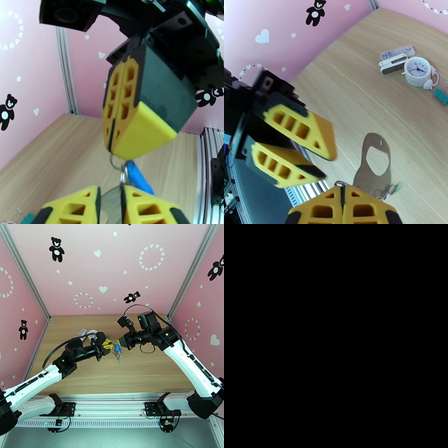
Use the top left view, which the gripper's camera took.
Which has the lower depth value, the blue-headed key at (140, 178) or pixel (192, 139)? Answer: blue-headed key at (140, 178)
Which has the lower depth value, pixel (77, 32) or pixel (213, 23)? Answer: pixel (213, 23)
Which has the lower depth value, pixel (86, 186) or pixel (13, 116)? Answer: pixel (86, 186)
